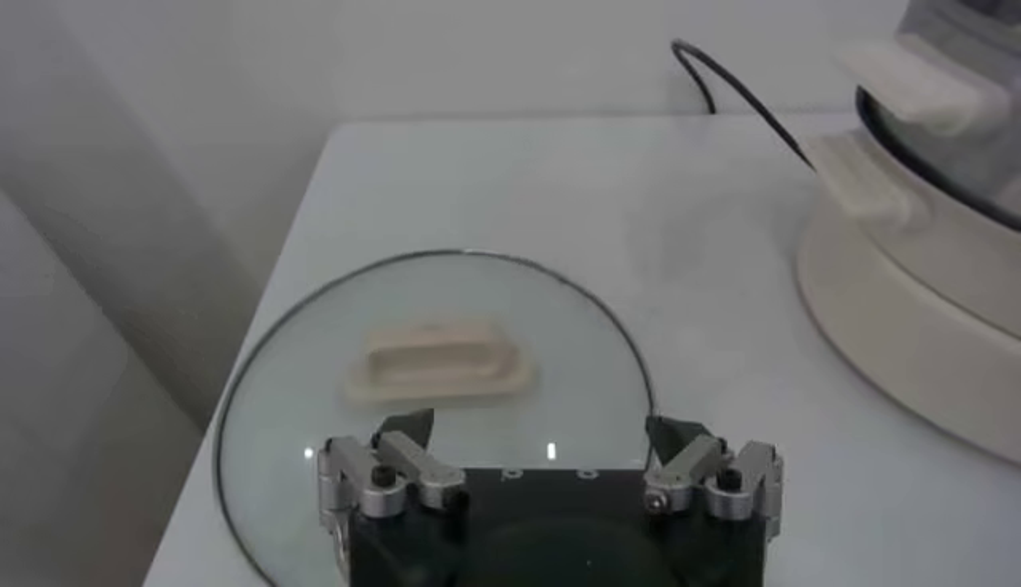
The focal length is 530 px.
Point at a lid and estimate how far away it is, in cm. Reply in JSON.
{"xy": [533, 350], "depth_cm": 36.3}
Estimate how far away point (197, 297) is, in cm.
76.4
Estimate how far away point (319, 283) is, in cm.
41.8
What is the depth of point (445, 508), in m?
0.14
